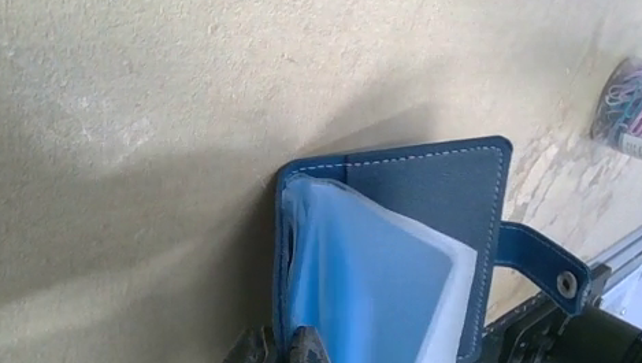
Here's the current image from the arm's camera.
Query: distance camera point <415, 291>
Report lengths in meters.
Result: Somewhere near 0.158 meters.
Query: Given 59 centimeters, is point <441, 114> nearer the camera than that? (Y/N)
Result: Y
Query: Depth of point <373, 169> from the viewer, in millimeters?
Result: Roughly 190 millimeters from the viewpoint.
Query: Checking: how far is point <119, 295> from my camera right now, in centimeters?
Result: Depth: 16.0 centimeters.
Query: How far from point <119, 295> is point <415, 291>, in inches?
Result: approx 3.2 inches
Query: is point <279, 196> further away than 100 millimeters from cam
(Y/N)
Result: Y
